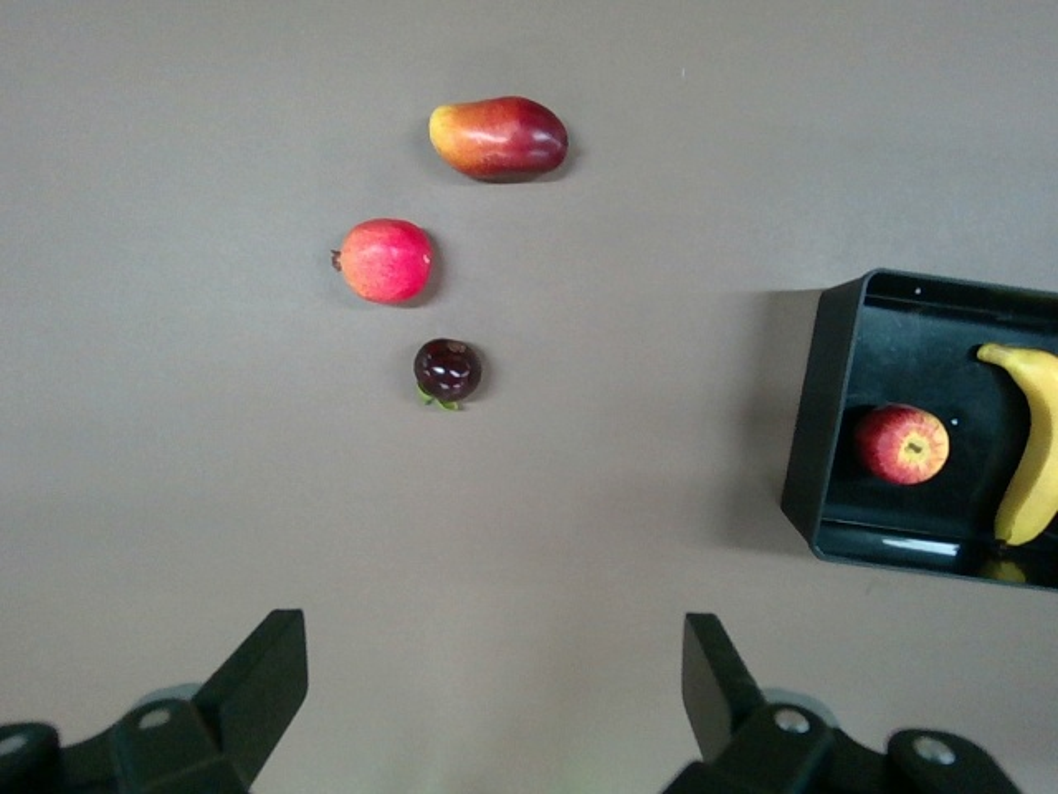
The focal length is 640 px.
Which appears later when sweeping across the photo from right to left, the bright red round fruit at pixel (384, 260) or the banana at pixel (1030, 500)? the bright red round fruit
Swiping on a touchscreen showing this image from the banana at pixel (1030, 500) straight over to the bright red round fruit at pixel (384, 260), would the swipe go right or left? left
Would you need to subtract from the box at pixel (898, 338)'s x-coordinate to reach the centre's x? yes
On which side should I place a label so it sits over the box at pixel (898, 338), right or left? right
